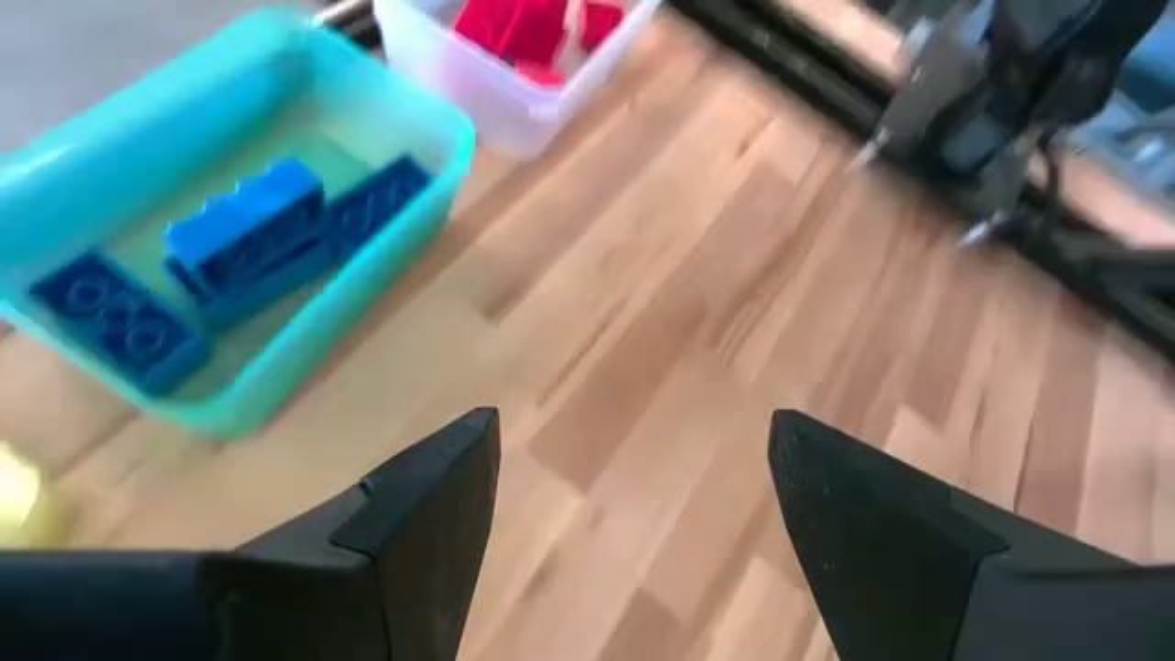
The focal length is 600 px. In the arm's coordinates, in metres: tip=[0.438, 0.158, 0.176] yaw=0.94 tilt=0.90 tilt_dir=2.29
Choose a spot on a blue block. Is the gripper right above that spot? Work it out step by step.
Blue block: at (112, 314)
Going straight down, the gripper lands at: (506, 578)
Offset right in the picture ~ -0.178 m
Offset up in the picture ~ 0.094 m
Picture right, in the arm's axes = (cos(yaw), sin(yaw)) = (cos(0.94), sin(0.94)) = (0.590, 0.808)
Picture up, in the arm's axes = (-sin(yaw), cos(yaw)) = (-0.808, 0.590)
Move = offset right * picture right + offset up * picture up = -0.178 * (0.590, 0.808) + 0.094 * (-0.808, 0.590) = (-0.181, -0.088) m
New position = tip + move = (0.438, 0.158) + (-0.181, -0.088) = (0.257, 0.070) m
Distance to move = sqrt((-0.181)**2 + (-0.088)**2) = 0.201 m
Lined up (within 0.02 m)? 0.201 >= 0.02, so no
